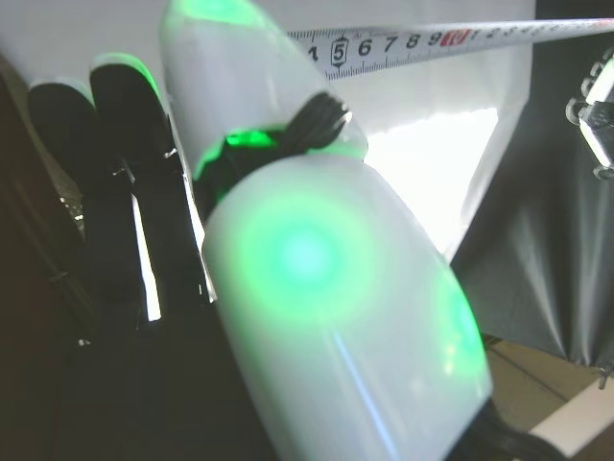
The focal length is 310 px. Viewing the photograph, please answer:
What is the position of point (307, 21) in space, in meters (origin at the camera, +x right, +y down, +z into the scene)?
(-0.001, -0.185, 0.243)

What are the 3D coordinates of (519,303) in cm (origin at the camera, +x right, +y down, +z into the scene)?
(44.6, 11.7, 63.0)

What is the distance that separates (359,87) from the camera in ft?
0.947

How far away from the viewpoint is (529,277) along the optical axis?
60.8 cm

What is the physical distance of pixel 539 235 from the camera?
1.898 ft

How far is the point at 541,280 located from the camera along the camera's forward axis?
60.9cm

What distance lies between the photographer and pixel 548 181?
53.4 centimetres

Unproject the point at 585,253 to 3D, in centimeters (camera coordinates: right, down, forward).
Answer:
(56.2, 1.1, 59.0)

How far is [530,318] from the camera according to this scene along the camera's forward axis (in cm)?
63.6

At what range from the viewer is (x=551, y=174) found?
528 mm

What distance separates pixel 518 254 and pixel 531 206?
101mm

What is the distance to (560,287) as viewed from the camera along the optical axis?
2.009ft

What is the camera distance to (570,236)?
0.583 metres
